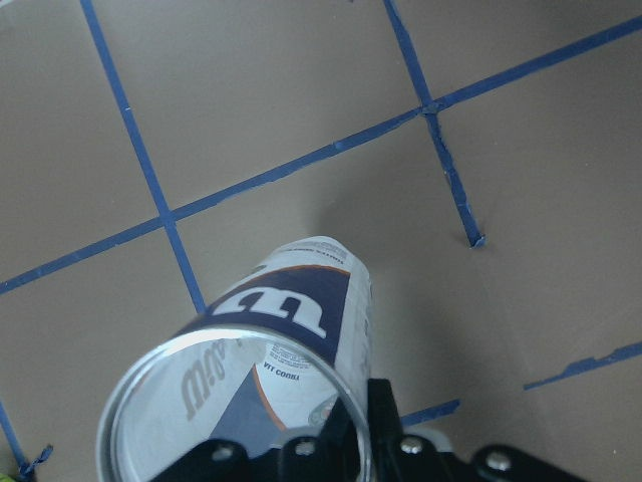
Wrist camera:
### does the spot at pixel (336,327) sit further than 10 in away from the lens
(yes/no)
no

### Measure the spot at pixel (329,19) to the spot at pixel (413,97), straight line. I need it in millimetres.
around 95 mm

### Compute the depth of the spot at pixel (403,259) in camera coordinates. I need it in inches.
around 15.3 in

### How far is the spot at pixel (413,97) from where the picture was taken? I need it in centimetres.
around 37.7 cm

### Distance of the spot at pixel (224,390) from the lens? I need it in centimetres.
around 21.0 cm

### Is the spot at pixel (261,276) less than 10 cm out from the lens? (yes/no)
no

